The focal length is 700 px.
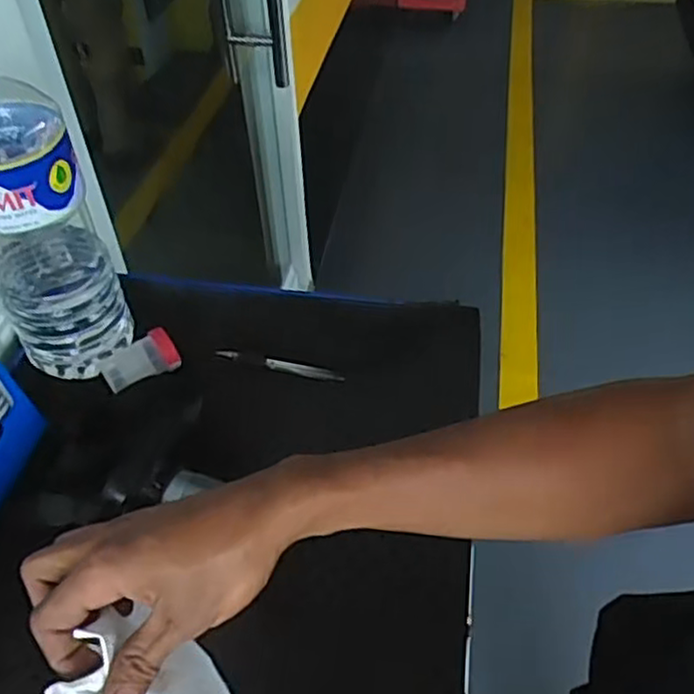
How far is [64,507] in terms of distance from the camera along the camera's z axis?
1.827ft

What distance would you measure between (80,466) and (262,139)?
1287 mm

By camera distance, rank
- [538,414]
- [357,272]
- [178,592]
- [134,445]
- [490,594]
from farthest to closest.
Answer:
[357,272] → [134,445] → [490,594] → [538,414] → [178,592]

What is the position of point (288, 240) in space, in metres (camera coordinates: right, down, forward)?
(-0.167, -0.307, 2.016)

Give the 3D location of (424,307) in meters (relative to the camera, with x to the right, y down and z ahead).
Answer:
(0.082, -0.042, 0.736)

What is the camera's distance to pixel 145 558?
370mm

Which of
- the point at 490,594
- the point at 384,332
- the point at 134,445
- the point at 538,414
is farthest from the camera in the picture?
the point at 384,332

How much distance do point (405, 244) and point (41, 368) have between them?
592 mm

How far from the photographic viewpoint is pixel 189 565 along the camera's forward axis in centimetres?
37.4

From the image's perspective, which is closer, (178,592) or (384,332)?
(178,592)

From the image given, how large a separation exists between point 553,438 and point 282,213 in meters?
1.643

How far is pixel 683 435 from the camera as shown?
0.390 meters

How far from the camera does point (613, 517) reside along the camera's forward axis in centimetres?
41.1

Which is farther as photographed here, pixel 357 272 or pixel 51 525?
pixel 357 272

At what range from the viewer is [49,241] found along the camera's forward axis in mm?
647

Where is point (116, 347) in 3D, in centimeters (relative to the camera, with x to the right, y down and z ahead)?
(-23.7, 0.0, 73.2)

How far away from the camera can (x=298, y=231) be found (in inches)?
75.55

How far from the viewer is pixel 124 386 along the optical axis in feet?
2.221

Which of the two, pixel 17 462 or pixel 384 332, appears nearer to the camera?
pixel 17 462

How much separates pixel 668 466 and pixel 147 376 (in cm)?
48.3

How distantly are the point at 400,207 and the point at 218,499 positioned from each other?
695 millimetres

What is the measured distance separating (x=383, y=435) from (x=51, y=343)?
1.104 feet

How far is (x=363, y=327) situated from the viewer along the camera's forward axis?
2.405 feet
